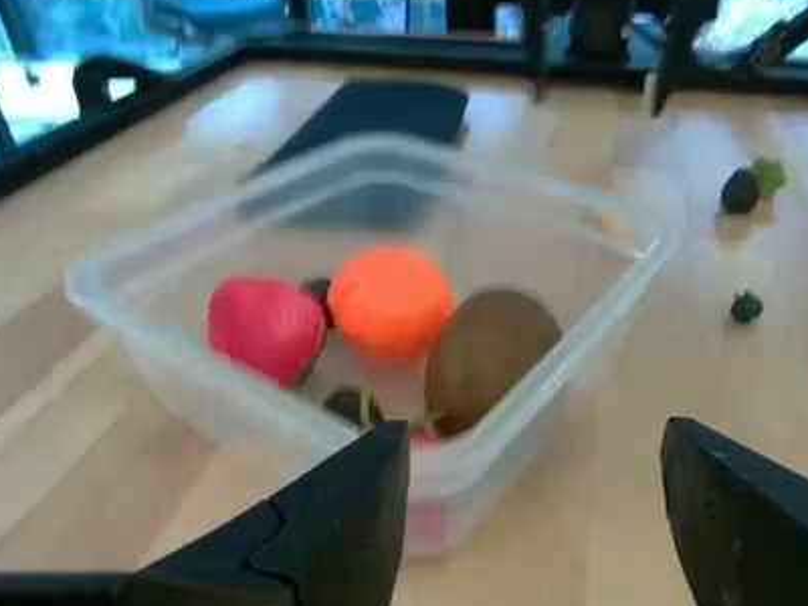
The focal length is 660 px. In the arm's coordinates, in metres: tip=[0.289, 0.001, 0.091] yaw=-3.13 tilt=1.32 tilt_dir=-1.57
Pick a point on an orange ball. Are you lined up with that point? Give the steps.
Orange ball: pixel (388, 299)
Going straight down, the gripper lands: below the picture
Offset right in the picture ≈ -0.044 m
Offset up in the picture ≈ 0.144 m
Picture right, in the arm's axes = (cos(yaw), sin(yaw)) = (cos(-3.13), sin(-3.13)) = (-1.000, -0.012)
Picture up, in the arm's axes = (-sin(yaw), cos(yaw)) = (0.012, -1.000)
Move = offset right · picture right + offset up · picture up = -0.044 · (-1.000, -0.012) + 0.144 · (0.012, -1.000) = (0.046, -0.143) m
New position = tip + move = (0.289, 0.001) + (0.046, -0.143) = (0.335, -0.142) m
Length of the move = √(0.046² + (-0.143)²) = 0.150 m
Lined up (within 0.02 m)? 0.150 ≥ 0.02, so no
